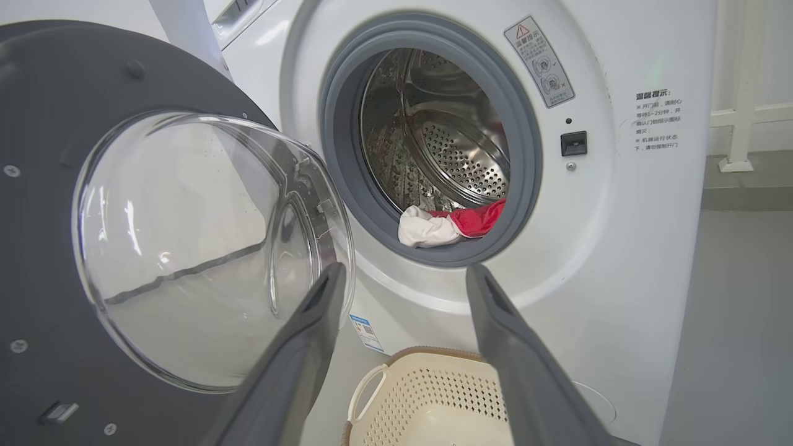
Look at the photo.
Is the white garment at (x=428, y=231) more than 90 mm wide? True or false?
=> false
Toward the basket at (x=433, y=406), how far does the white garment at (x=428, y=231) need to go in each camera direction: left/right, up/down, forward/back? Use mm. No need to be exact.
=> right: 17 mm, then down: 316 mm, then forward: 64 mm
